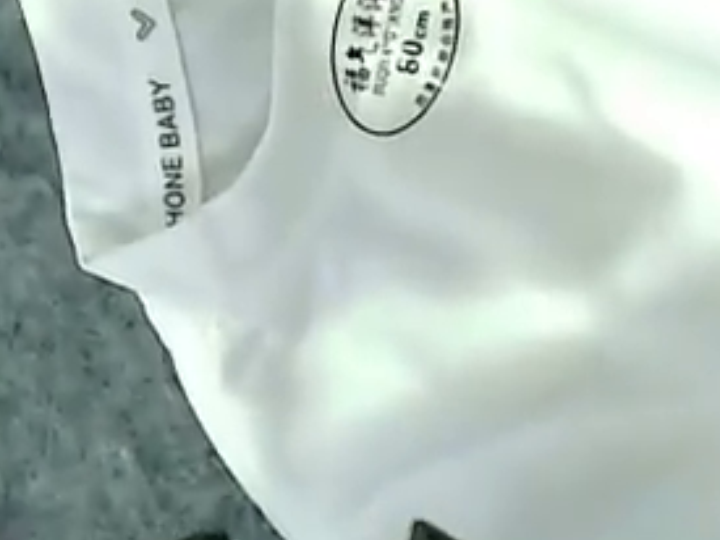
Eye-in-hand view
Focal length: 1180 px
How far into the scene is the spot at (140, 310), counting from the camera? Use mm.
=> 228
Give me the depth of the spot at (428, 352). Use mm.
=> 228
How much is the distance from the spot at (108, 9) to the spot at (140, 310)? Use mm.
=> 56
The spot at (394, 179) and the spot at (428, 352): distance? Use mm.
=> 34
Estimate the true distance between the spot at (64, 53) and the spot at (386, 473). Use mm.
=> 101
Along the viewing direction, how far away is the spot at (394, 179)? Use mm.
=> 221
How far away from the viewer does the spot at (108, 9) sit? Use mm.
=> 218
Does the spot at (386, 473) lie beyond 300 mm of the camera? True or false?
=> false
